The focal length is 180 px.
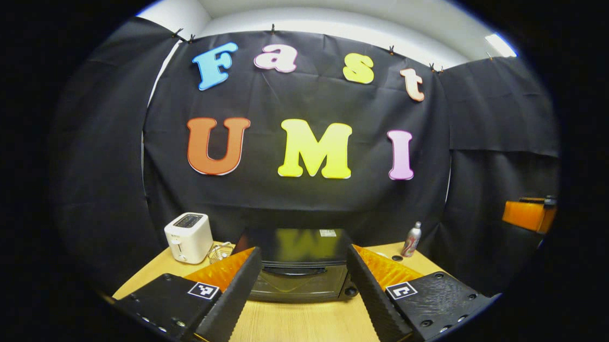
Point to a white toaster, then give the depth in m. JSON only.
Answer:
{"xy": [189, 238], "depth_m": 0.406}

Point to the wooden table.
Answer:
(310,330)

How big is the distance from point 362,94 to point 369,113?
121 mm

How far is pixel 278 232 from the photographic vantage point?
0.454 m

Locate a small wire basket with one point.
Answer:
[221, 253]

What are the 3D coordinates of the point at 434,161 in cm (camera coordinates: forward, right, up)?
(79.5, 74.7, 6.9)

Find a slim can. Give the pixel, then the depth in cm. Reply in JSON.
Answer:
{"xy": [411, 240], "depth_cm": 52.4}

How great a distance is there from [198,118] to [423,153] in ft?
3.835

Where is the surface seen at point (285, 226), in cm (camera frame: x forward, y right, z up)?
(71.8, -8.3, -27.6)

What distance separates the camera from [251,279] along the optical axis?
0.103m

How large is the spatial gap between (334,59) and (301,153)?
0.618 meters

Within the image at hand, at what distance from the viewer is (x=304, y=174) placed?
73.2 centimetres

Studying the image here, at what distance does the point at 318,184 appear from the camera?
0.740 metres

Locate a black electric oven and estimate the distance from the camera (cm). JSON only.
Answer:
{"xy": [301, 268], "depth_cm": 29.5}

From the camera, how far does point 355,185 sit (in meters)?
0.763

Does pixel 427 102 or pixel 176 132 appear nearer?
pixel 176 132

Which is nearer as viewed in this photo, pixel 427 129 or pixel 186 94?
pixel 186 94

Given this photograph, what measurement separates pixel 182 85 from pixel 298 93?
613mm

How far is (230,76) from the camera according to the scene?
0.670 metres

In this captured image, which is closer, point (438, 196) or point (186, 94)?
point (186, 94)

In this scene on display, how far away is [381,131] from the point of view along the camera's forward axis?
79.3cm

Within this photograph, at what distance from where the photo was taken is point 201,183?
661 millimetres
